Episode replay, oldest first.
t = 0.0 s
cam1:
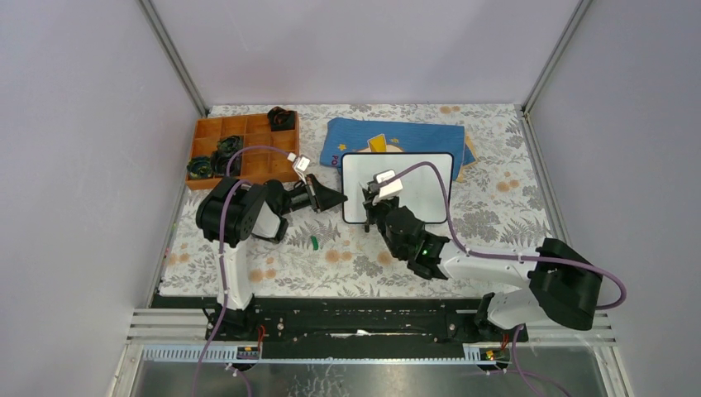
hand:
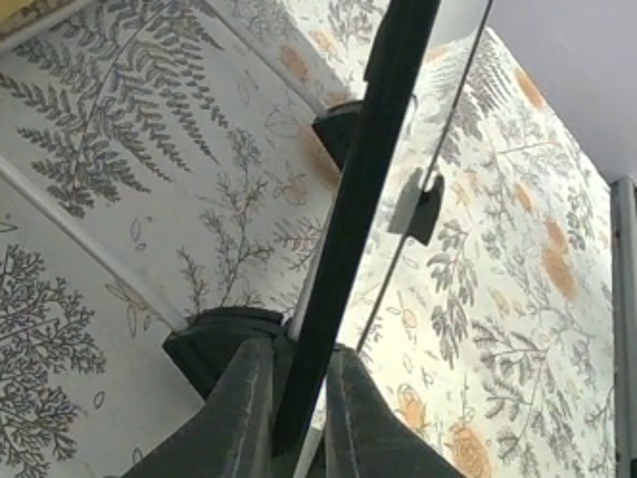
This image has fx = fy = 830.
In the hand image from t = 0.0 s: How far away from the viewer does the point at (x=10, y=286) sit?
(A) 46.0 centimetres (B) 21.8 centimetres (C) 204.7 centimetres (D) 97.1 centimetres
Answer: B
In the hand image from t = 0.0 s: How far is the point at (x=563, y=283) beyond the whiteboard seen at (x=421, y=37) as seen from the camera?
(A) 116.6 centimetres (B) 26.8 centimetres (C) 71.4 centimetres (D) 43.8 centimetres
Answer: D
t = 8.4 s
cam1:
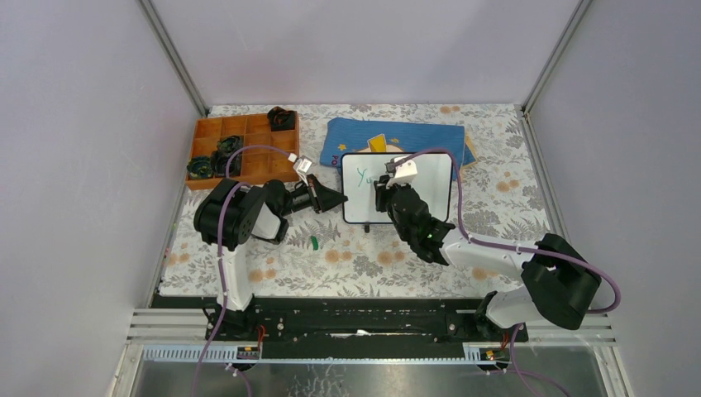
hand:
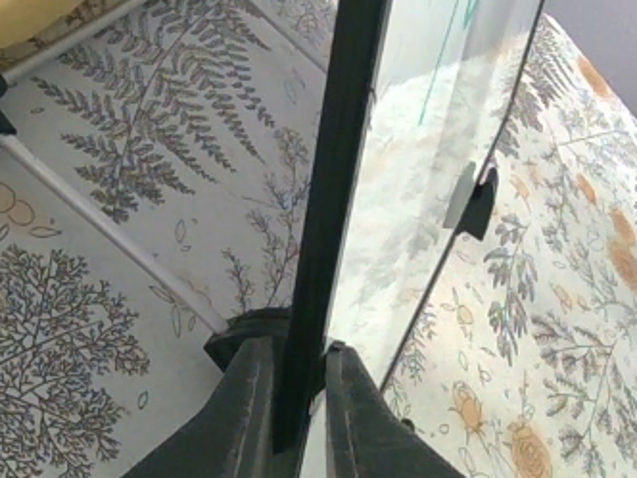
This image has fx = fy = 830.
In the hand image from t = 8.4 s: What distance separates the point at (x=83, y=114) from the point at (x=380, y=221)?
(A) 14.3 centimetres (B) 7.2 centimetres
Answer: A
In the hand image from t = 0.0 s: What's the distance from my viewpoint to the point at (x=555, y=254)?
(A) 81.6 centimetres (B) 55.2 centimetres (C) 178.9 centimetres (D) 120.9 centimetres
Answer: B
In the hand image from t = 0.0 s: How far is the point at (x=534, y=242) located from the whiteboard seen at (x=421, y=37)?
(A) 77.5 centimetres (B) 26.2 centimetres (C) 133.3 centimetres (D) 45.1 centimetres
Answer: D
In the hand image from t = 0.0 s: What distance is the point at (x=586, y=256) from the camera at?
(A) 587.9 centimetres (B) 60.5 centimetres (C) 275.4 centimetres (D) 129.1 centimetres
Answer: B
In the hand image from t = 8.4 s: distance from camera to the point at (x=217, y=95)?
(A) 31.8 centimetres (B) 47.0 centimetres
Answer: A
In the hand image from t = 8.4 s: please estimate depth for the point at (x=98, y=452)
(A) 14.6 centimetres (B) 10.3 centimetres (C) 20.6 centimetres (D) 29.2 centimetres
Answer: C
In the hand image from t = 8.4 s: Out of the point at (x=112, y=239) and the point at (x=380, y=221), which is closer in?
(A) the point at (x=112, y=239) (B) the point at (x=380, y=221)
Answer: B
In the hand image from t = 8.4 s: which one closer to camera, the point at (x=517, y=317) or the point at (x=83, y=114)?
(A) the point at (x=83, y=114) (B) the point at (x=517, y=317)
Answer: A
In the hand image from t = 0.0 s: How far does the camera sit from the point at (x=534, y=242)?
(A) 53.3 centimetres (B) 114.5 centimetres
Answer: A
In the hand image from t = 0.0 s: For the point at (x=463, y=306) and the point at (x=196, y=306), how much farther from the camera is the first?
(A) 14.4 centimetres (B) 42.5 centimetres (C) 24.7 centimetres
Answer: A
